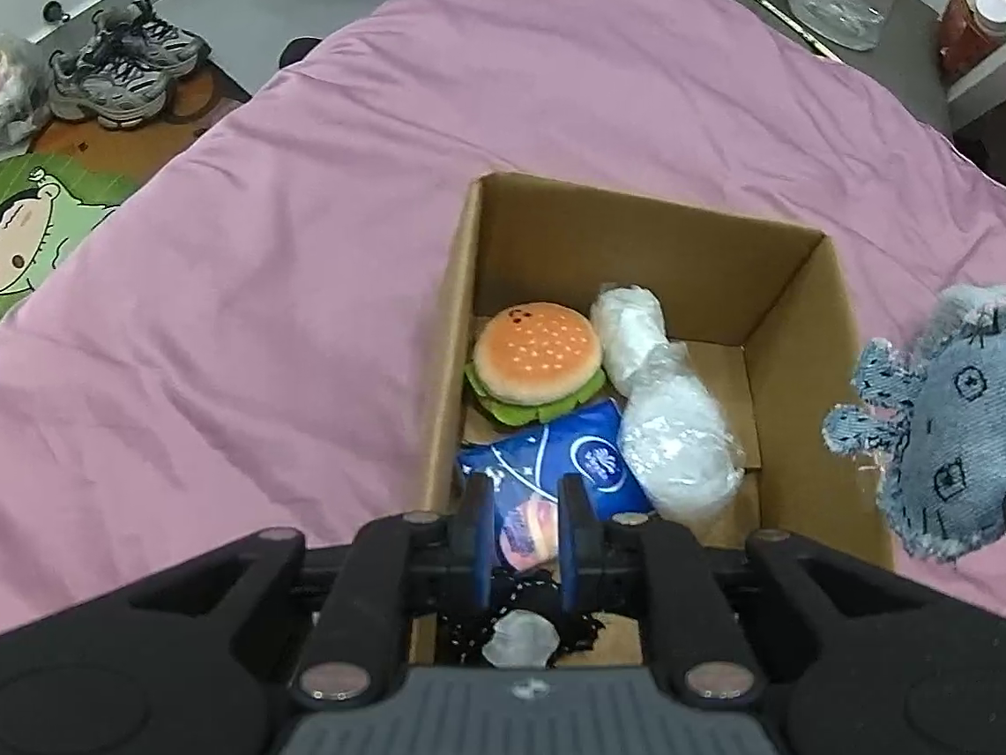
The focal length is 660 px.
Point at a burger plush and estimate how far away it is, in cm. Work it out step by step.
Location: (537, 359)
Endpoints: (474, 391), (594, 331)
Span in pixels = sqrt((594 - 474)^2 + (391 - 331)^2) = 134 px
Physical span ≈ 5.7 cm
Distance from the camera = focal length * physical span / span in pixels = 660 * 5.7 / 134 = 28.1 cm
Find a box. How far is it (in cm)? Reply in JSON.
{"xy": [753, 295], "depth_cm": 29.1}
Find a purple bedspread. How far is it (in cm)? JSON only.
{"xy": [214, 375], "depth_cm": 27.3}
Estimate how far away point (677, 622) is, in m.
0.07
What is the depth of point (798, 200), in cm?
40.2
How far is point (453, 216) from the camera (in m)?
0.34
